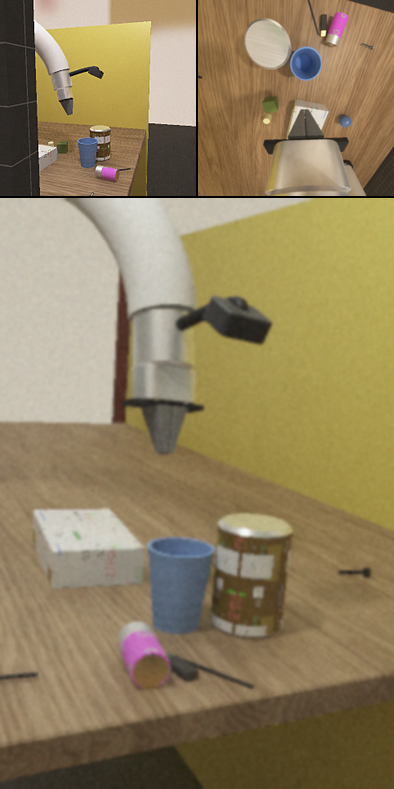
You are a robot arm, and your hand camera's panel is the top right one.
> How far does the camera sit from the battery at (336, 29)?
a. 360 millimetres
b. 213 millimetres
b
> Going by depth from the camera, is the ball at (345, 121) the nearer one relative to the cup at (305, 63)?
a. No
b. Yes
a
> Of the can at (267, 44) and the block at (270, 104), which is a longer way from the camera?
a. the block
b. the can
a
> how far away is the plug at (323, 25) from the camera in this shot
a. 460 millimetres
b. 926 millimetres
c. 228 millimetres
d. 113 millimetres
c
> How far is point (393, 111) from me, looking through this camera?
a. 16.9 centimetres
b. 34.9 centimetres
b
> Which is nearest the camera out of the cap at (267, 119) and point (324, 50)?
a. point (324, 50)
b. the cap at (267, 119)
a
